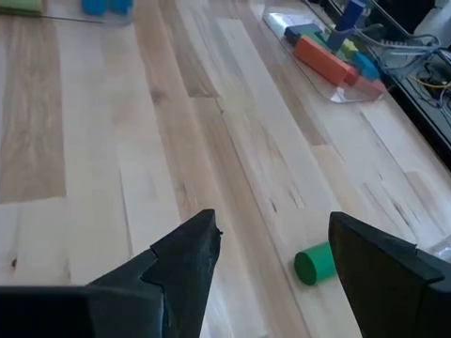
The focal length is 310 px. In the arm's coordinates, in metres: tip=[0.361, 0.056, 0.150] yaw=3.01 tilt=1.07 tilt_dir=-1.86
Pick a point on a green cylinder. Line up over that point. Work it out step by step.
Green cylinder: pixel (314, 261)
Going straight down, the gripper lands at: (202, 322)
Offset right in the image ≈ 0.084 m
Offset up in the image ≈ 0.047 m
Image right, in the arm's axes = (cos(yaw), sin(yaw)) = (cos(3.01), sin(3.01)) = (-0.991, 0.131)
Image up, in the arm's axes = (-sin(yaw), cos(yaw)) = (-0.131, -0.991)
Move = offset right × image right + offset up × image up = 0.084 × (-0.991, 0.131) + 0.047 × (-0.131, -0.991) = (-0.089, -0.036) m
Goal = tip + move = (0.361, 0.056) + (-0.089, -0.036) = (0.272, 0.020) m
Length of the move = √((-0.089)² + (-0.036)²) = 0.096 m
Already lined up (within 0.02 m)? 0.096 ≥ 0.02, so no
